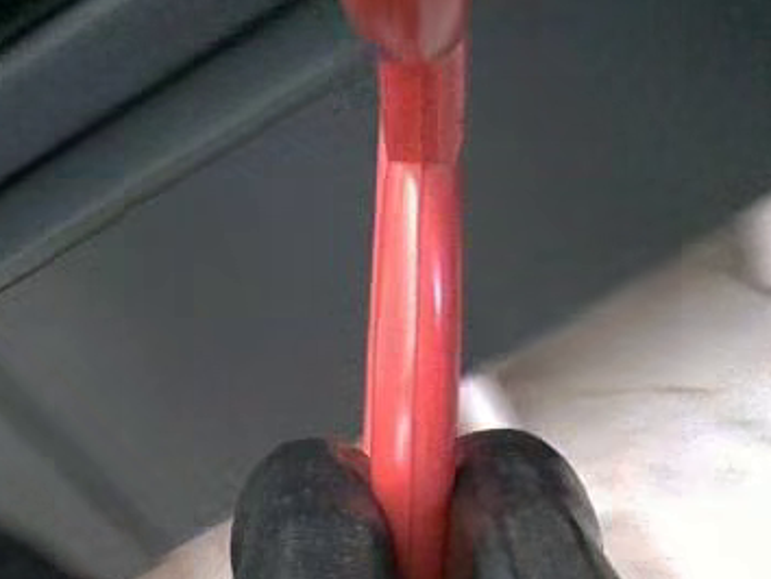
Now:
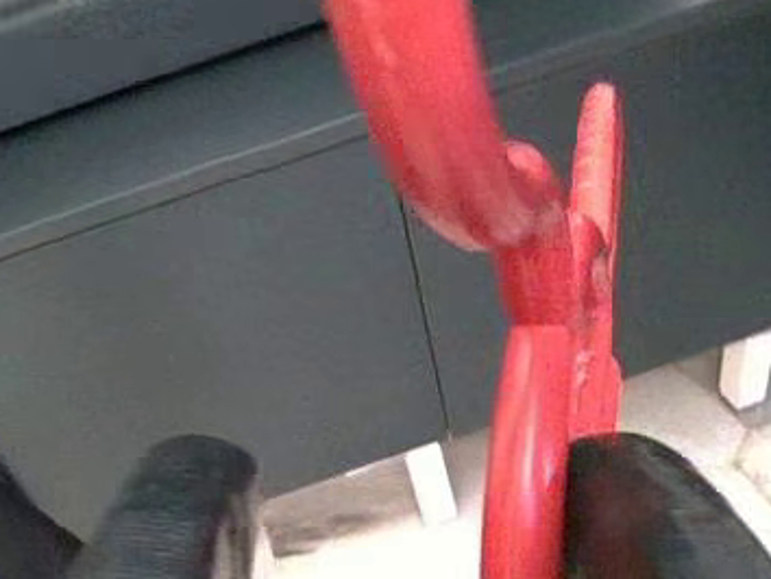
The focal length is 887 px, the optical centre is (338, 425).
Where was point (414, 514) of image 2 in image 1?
hidden
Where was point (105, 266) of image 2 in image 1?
[136, 249]
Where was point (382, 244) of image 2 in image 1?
hidden
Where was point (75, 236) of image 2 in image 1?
[104, 225]
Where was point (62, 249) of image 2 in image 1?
[95, 240]
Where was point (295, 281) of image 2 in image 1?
[309, 231]
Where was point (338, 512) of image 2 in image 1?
hidden
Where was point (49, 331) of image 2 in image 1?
[100, 321]
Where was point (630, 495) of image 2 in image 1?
on the gripper
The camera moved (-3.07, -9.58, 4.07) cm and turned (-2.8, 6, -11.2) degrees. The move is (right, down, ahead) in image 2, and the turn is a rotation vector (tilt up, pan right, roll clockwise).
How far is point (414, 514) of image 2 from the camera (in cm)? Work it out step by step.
In image 1: hidden, so can't triangulate
Depth: about 106.9 cm
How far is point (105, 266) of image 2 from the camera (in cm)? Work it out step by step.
In image 1: (136, 249)
Lens distortion: small
Corrected for the turn = (136, 249) rotated by (2.8, -6, 11.2) degrees = (77, 151)
Disparity in y = 151 - 266 = -115 px
Pixels from centre = 151 - 425 = -274 px
Depth = (focal length * move down - pixels from centre * move ahead) / disparity = (887 * (-9.58) - (-274) * 4.07) / (-115) = (-8497.46 - (-1115.18)) / (-115) = -7382.28 / (-115) = 64.2 cm
